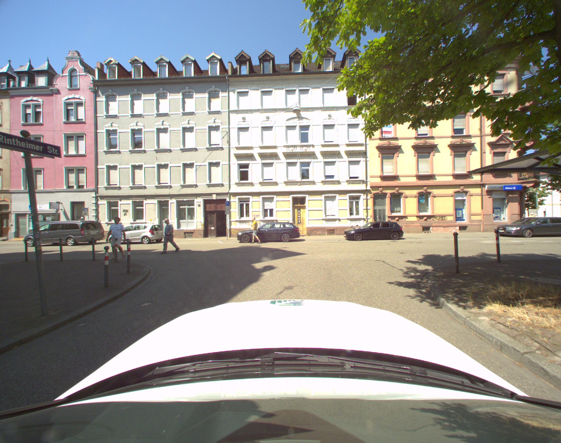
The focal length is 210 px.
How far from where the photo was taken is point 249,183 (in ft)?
67.3

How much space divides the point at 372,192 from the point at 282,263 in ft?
52.1

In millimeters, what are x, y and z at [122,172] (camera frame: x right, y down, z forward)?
(-16234, -4690, 20996)

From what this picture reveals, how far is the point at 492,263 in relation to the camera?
6.26m

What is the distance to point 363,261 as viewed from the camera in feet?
24.6

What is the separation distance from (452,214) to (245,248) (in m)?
19.8

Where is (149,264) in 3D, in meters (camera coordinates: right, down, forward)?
(-5.42, 1.76, 8.40)

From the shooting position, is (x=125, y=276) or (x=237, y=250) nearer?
(x=125, y=276)

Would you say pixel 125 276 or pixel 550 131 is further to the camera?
pixel 125 276

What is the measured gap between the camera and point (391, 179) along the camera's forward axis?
20052mm

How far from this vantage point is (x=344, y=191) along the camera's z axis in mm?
20199

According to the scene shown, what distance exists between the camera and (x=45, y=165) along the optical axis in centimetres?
2136

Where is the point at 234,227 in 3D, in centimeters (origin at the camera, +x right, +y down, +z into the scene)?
(-493, 65, 2055)

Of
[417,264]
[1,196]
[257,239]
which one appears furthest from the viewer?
[1,196]

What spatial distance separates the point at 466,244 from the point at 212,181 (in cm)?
2010

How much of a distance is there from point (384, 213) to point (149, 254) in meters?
19.2

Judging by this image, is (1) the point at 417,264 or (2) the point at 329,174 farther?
(2) the point at 329,174

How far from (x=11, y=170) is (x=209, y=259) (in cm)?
2855

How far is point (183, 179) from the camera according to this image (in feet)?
68.5

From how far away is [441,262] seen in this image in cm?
716

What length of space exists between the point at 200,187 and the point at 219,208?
2.75 meters

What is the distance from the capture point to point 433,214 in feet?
64.8

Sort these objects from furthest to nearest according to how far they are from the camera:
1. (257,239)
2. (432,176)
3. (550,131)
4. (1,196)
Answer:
(1,196)
(432,176)
(257,239)
(550,131)
